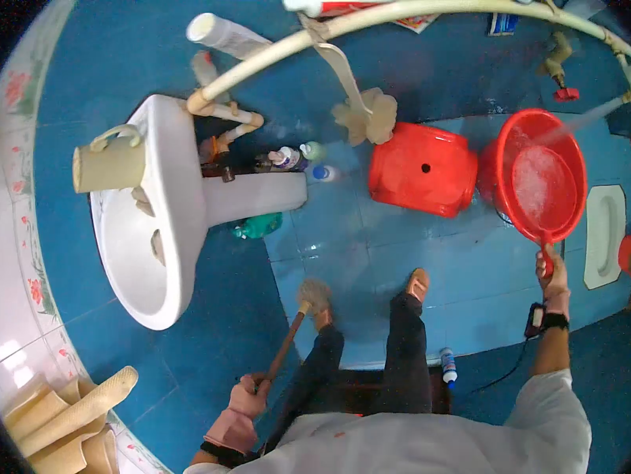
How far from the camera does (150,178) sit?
27.5cm

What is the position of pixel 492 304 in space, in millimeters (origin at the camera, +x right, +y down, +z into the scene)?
(718, 267, 762)

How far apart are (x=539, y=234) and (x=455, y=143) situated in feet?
1.234

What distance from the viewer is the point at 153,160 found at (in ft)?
0.870

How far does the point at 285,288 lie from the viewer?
3.777 ft

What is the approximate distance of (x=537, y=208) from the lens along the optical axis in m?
0.401

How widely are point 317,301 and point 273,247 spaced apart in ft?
1.701

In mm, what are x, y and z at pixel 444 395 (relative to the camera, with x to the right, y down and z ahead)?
(502, 616, 691)

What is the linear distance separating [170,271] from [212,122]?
0.383m

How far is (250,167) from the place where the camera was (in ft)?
2.674

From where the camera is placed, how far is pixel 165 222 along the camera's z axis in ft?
0.921

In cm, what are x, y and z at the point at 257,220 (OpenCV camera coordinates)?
(-21.6, -6.3, 87.6)

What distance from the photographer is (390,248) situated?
0.953m

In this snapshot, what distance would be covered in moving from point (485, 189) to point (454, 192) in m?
0.280

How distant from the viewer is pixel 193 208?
32.4cm

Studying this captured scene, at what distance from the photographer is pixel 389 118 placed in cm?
48.2
